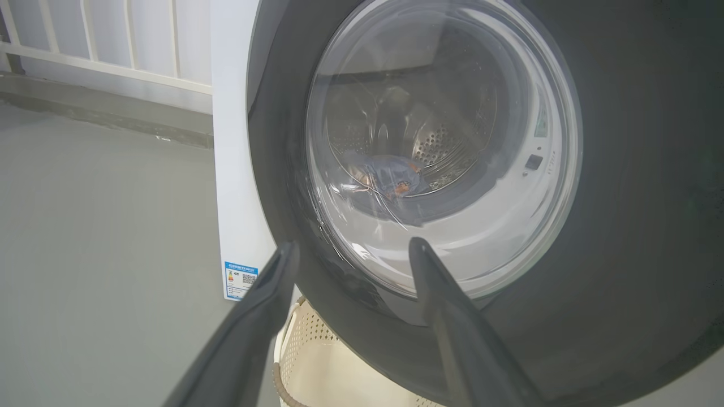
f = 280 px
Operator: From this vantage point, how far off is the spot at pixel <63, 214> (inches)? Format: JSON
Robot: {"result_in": 27.7}
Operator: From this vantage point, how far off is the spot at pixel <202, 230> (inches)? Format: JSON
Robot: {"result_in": 30.1}
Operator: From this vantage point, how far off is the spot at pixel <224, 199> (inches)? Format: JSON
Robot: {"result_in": 18.0}
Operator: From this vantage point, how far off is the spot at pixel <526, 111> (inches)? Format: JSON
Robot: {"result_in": 15.3}
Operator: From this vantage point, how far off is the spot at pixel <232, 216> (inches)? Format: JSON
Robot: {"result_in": 18.8}
